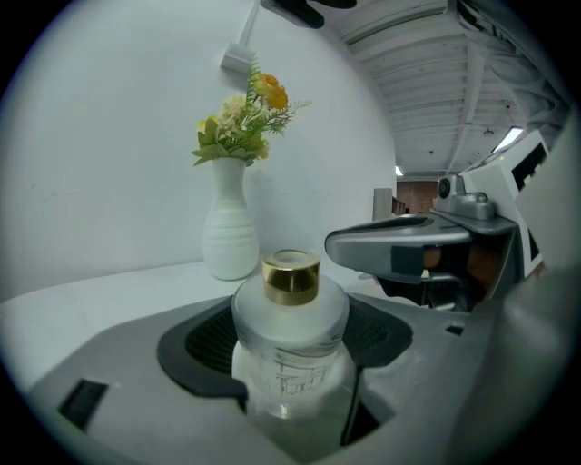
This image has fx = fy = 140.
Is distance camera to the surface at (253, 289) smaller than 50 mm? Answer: no
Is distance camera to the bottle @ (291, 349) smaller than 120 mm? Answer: yes
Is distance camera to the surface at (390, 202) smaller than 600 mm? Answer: no
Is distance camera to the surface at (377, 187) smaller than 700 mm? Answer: no
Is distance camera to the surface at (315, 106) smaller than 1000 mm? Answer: yes
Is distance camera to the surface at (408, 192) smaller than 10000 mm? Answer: yes
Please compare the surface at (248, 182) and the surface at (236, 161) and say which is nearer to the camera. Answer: surface at (236, 161)
